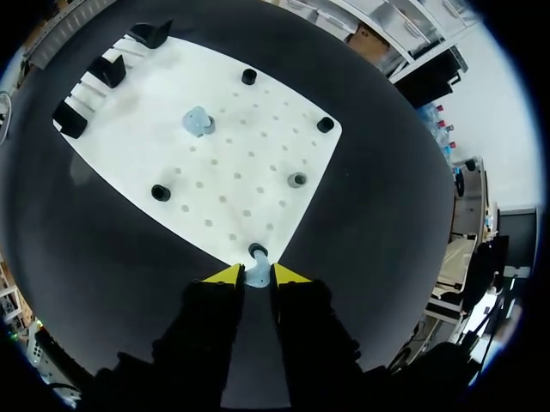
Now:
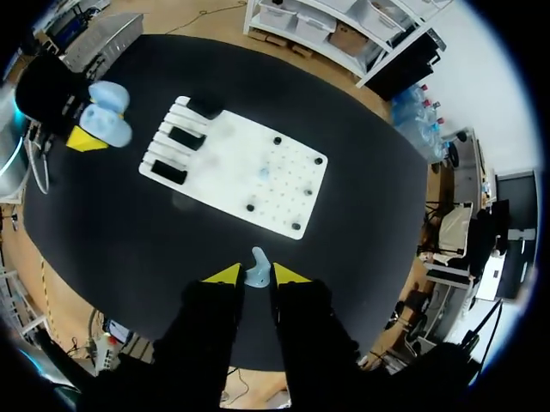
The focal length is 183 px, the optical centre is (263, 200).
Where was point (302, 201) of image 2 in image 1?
[280, 196]
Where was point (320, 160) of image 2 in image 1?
[328, 125]
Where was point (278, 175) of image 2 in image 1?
[238, 135]
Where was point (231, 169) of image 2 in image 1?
[151, 116]
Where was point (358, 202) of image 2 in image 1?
[384, 216]
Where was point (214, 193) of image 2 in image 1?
[113, 157]
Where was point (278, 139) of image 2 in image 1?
[251, 74]
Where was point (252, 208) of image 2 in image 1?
[163, 193]
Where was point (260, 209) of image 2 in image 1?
[184, 198]
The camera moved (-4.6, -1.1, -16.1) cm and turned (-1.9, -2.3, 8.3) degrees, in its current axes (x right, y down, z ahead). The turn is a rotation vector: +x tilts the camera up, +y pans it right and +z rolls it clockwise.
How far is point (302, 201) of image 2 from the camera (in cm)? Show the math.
In image 1: (280, 196)
Lens distortion: small
With the camera's turn undone = (280, 196) rotated by (1.9, 2.3, -8.3) degrees = (286, 187)
Parallax in x = 286 - 302 = -16 px
Pixels from centre = 286 - 263 = 23 px
Depth = (focal length · move right - pixels from centre · move ahead) / parallax = (183 · (-4.6) - 23 · (-16.1)) / (-16) = (-841.8 - (-370.3)) / (-16) = -471.5 / (-16) = 29.5 cm
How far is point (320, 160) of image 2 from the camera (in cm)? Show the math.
In image 1: (328, 125)
Lens distortion: too large to triangulate
Depth ≈ 29.7 cm
